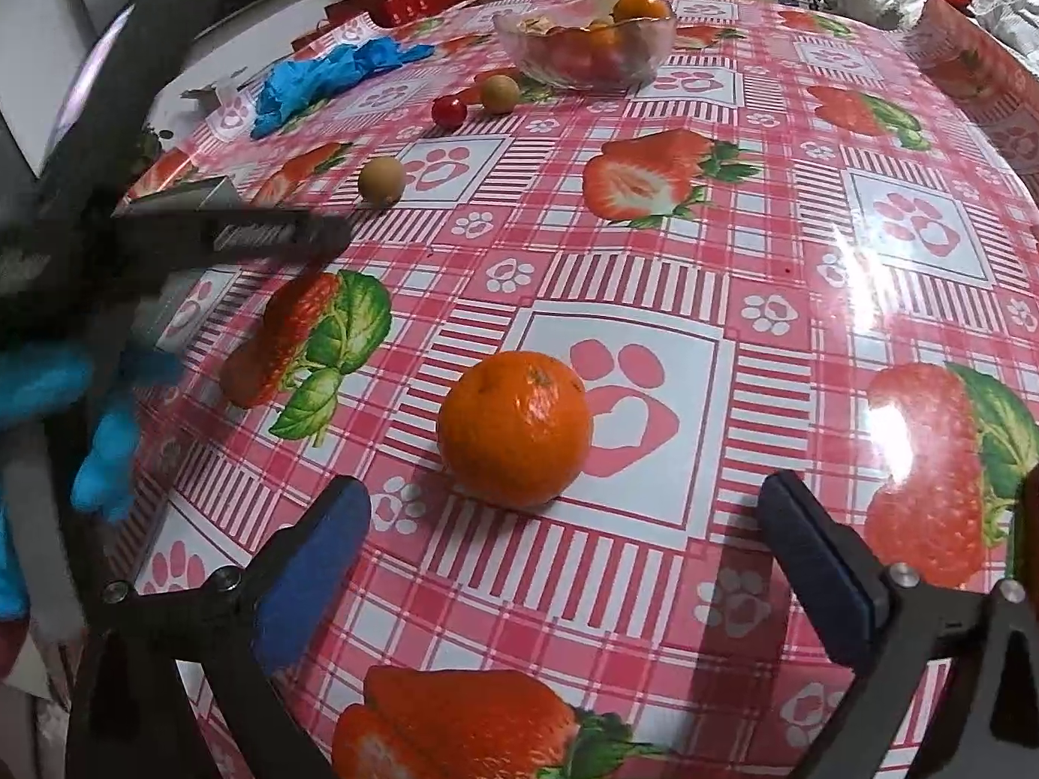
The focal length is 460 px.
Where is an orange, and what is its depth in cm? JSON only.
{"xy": [516, 425], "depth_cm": 9.8}
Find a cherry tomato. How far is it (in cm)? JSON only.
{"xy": [450, 110], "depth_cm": 25.2}
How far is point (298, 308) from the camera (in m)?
0.185
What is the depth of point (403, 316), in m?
0.169
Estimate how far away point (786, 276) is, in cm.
15.3
